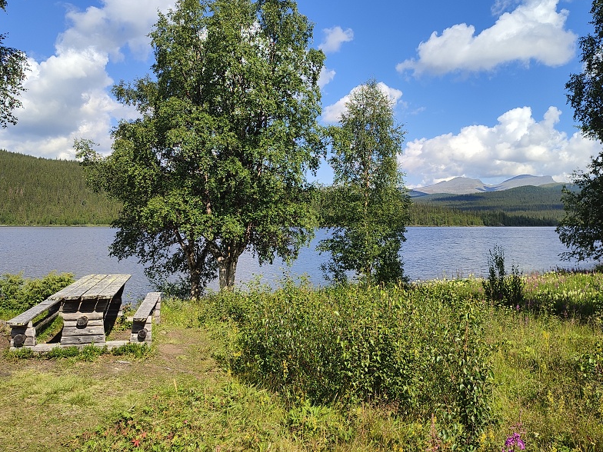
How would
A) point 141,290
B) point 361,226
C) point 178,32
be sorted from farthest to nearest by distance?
point 141,290 → point 361,226 → point 178,32

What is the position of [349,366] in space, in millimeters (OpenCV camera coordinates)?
(706, 2053, 5125)

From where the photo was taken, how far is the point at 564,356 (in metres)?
7.15

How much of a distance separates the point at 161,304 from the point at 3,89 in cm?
890

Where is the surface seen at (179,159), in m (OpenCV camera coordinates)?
(-5.56, -3.05, 15.95)

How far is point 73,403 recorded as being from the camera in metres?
5.76

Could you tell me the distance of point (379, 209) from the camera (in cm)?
1807

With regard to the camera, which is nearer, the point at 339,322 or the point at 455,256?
the point at 339,322

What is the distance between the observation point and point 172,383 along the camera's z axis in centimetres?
667

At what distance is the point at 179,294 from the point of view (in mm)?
19300

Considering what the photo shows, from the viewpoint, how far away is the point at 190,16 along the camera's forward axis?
15.0 metres

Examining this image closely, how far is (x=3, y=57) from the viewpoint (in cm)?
1206

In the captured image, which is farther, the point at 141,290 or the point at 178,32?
the point at 141,290

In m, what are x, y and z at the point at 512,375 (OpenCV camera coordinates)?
(4.00, 2.83, 6.56)

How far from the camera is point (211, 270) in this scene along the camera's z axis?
19132 millimetres

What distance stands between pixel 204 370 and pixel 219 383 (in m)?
1.00

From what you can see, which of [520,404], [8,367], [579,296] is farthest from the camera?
[579,296]

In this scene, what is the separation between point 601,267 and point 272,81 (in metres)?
23.1

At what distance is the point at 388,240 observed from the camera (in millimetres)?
18007

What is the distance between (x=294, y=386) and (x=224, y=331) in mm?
4525

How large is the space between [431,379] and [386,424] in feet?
3.24

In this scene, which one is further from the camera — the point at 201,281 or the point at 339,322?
the point at 201,281

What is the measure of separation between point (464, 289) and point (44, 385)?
41.8ft
